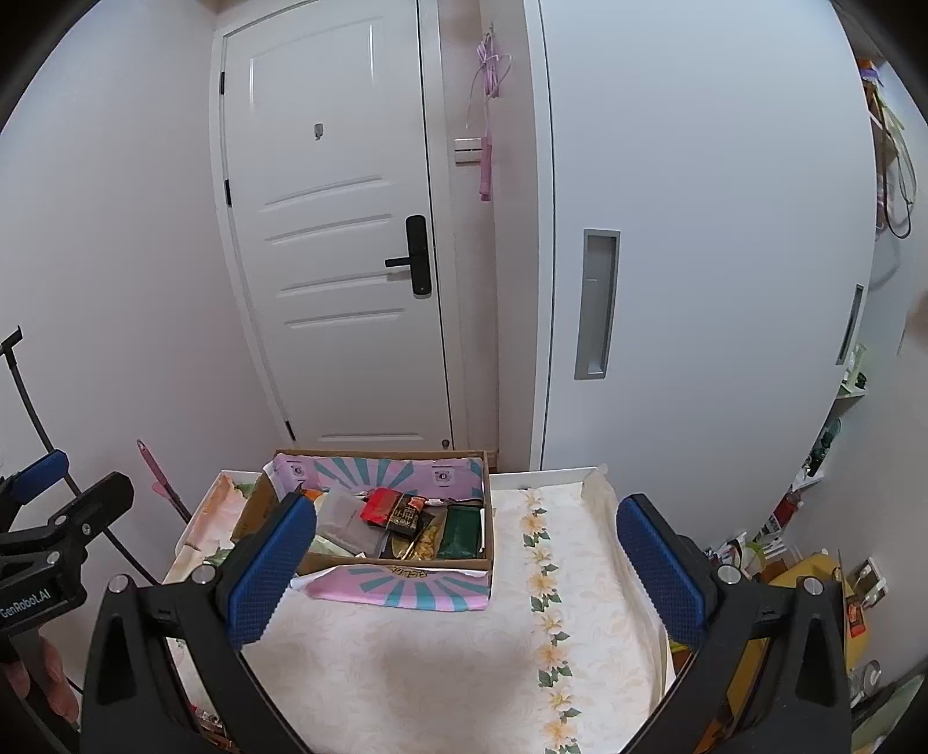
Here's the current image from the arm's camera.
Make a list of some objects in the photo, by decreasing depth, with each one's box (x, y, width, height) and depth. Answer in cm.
1. black door handle: [385, 215, 47, 81]; 111.0 cm
2. white light switch: [454, 138, 28, 26]; 92.0 cm
3. white door: [223, 0, 228, 450]; 89.6 cm
4. dark green packet: [437, 504, 44, 56]; 44.7 cm
5. cardboard box: [231, 449, 263, 141]; 42.4 cm

